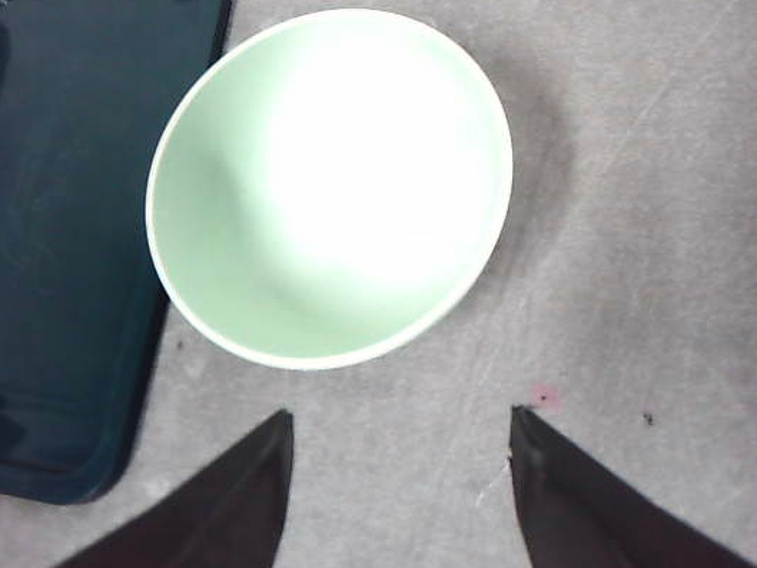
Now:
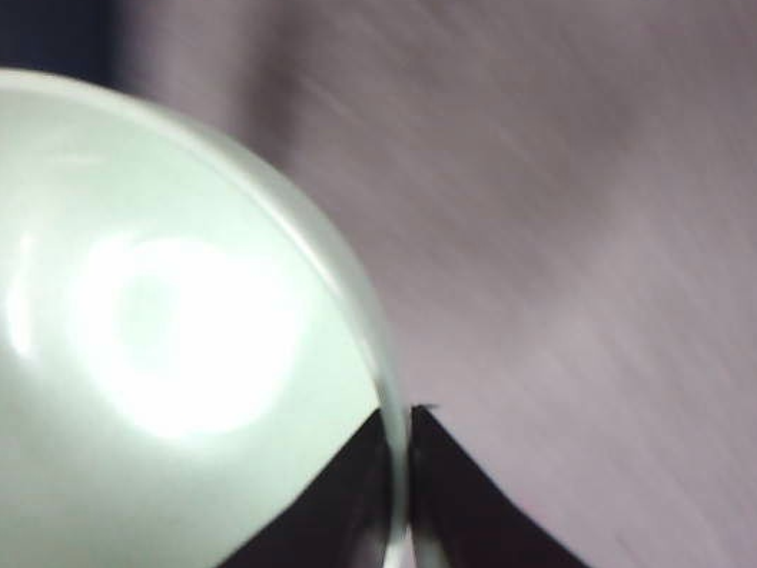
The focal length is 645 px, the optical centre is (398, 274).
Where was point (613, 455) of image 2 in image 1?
[580, 291]
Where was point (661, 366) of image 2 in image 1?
[605, 203]
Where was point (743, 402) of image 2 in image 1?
[684, 218]
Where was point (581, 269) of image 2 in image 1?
[521, 139]
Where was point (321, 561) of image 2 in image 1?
on the gripper
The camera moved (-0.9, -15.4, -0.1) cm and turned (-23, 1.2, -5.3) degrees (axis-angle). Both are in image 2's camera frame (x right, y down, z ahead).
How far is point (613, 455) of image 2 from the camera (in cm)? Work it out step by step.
Same point in image 1: (580, 291)
Lens distortion: small
Corrected for the turn = (580, 291) rotated by (23, -1.2, 5.3) degrees = (587, 39)
Shift in y = 39 - 455 = -416 px
Pixels from centre = 39 - 274 = -235 px
Depth = (focal length * move down - pixels from centre * move ahead) / shift = (645 * (-15.4) - (-235) * (-0.1)) / (-416) = (-9933 - 23.5) / (-416) = -9956.5 / (-416) = 23.9 cm
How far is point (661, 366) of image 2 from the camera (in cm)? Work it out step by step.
Same point in image 1: (605, 203)
Lens distortion: small
Corrected for the turn = (605, 203) rotated by (23, -1.2, 5.3) degrees = (636, -63)
Shift in y = -63 - 366 = -429 px
Pixels from centre = -63 - 274 = -337 px
Depth = (focal length * move down - pixels from centre * move ahead) / shift = (645 * (-15.4) - (-337) * (-0.1)) / (-429) = (-9933 - 33.7) / (-429) = -9966.7 / (-429) = 23.2 cm
